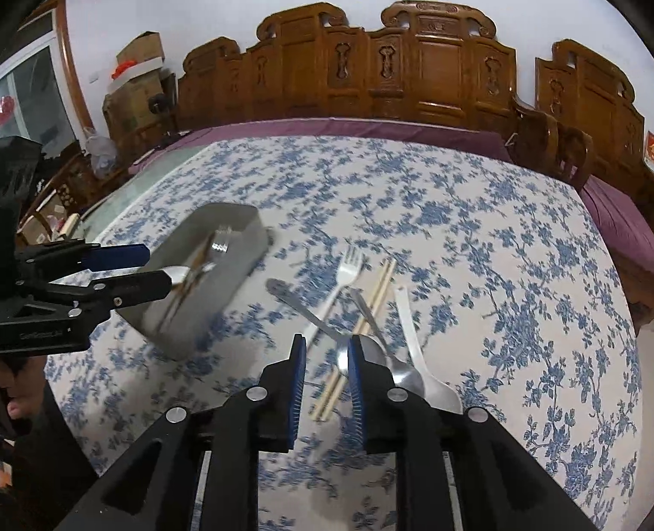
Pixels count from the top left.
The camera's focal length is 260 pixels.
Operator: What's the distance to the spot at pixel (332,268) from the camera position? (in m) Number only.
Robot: 0.308
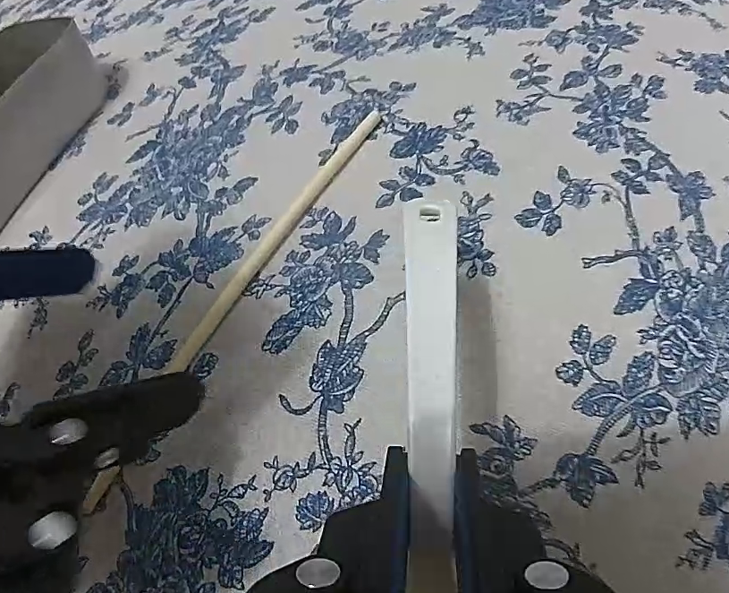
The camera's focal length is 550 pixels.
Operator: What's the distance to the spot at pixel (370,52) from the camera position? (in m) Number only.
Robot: 0.263
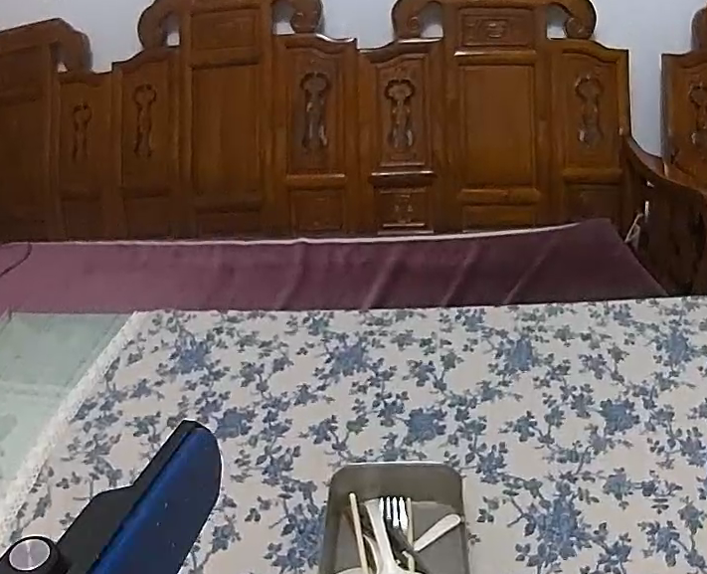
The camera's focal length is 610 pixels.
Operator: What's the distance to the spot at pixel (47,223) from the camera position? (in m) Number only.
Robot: 1.679
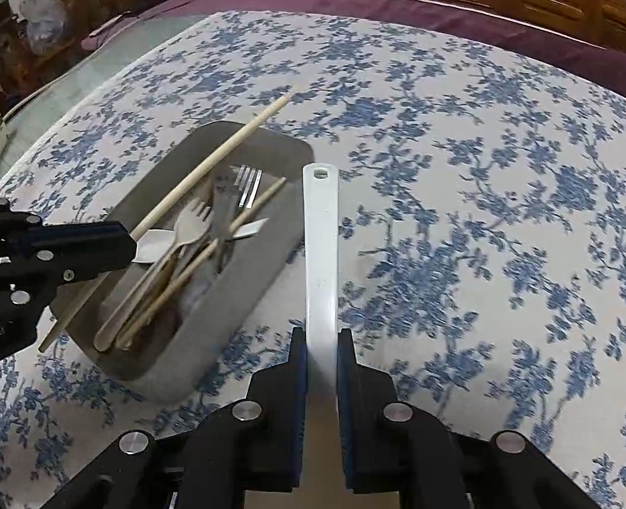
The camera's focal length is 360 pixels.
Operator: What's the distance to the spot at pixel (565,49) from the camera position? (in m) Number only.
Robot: 0.664
